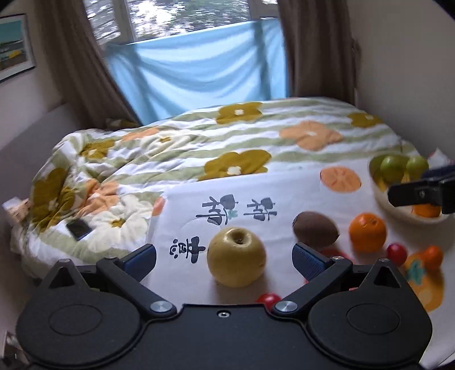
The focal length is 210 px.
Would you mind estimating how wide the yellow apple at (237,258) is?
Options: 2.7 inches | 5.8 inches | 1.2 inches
2.7 inches

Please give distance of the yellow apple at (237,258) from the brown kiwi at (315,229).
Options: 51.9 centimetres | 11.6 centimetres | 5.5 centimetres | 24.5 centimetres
11.6 centimetres

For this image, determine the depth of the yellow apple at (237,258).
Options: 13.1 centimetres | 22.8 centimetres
22.8 centimetres

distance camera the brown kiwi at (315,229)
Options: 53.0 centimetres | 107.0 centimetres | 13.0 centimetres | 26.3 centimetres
26.3 centimetres

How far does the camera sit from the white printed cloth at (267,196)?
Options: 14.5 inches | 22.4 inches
14.5 inches

